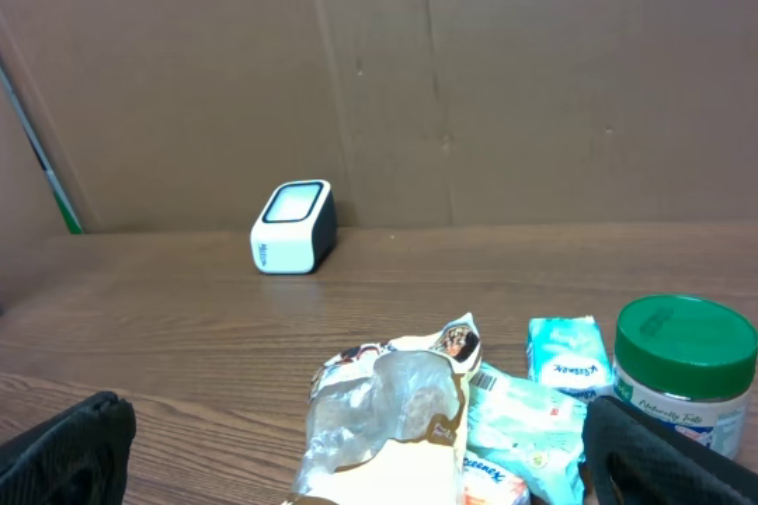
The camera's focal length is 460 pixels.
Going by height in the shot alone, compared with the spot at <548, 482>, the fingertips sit higher.
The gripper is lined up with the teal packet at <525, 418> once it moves 10.1 cm to the right and 14.7 cm down.
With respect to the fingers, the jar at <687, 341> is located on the right.
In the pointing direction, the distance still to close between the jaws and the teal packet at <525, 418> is 14.8 cm.
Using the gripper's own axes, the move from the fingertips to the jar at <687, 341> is 17.1 cm to the right, 7.4 cm down and 12.9 cm forward.
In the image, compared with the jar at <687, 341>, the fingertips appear lower.
